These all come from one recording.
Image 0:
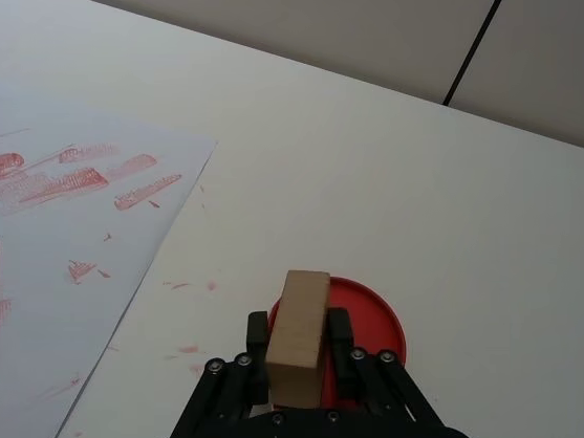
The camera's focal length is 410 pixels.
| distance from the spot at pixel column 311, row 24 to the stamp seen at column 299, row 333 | 26 centimetres |
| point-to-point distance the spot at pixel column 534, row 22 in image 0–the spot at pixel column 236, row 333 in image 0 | 28 centimetres |
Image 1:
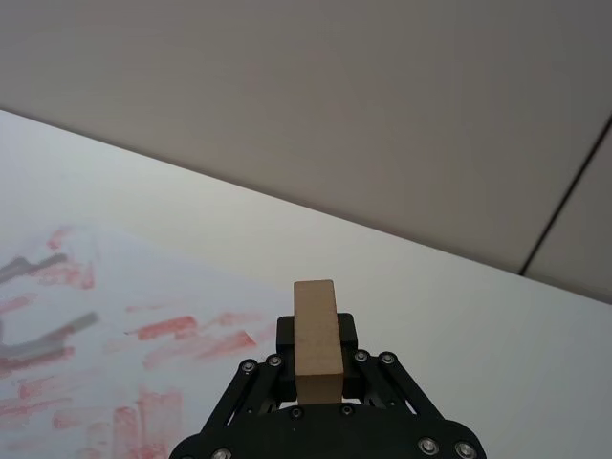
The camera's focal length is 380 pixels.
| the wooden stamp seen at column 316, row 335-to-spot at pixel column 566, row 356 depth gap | 15 centimetres |
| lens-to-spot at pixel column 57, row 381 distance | 25 centimetres |
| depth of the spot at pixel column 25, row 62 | 49 centimetres |
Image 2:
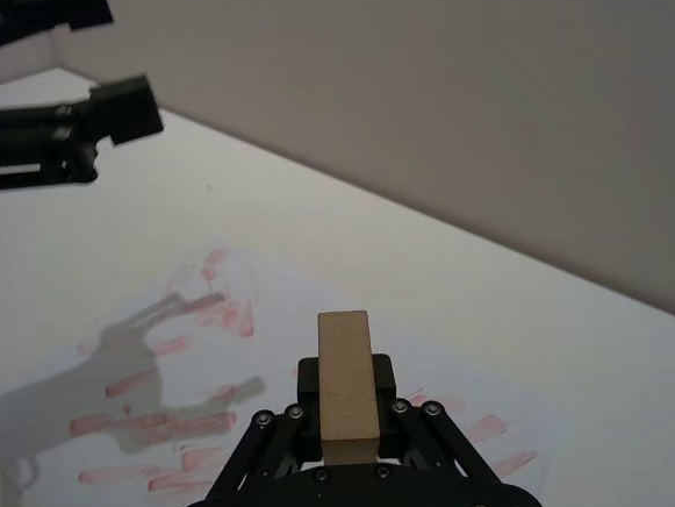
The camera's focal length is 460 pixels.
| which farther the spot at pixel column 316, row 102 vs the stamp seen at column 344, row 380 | The spot at pixel column 316, row 102 |
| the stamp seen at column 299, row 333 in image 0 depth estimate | 15 centimetres |
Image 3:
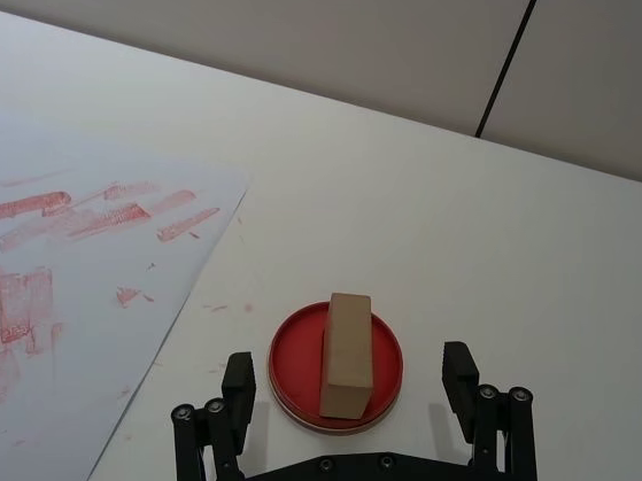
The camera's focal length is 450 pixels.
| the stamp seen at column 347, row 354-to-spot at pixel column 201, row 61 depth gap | 22 centimetres |
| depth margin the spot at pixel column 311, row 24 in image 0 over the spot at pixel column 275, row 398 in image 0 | 17 centimetres |
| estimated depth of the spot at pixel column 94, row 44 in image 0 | 31 centimetres |
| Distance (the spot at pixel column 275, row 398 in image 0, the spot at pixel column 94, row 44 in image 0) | 30 centimetres |
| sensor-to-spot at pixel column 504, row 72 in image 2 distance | 31 centimetres |
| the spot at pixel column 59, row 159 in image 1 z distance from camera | 46 centimetres |
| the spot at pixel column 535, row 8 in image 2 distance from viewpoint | 28 centimetres |
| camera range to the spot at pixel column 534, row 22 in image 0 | 28 centimetres |
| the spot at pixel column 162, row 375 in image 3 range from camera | 22 centimetres |
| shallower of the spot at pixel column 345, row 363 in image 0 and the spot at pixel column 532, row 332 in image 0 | The spot at pixel column 345, row 363 in image 0 |
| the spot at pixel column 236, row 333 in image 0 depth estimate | 20 centimetres |
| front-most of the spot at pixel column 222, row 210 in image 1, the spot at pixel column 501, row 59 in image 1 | The spot at pixel column 501, row 59 in image 1 |
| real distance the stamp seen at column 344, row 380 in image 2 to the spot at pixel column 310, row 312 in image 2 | 18 centimetres |
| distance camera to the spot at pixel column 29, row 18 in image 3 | 42 centimetres |
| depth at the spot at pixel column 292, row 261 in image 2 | 37 centimetres |
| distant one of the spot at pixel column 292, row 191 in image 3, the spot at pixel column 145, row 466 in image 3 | The spot at pixel column 292, row 191 in image 3 |
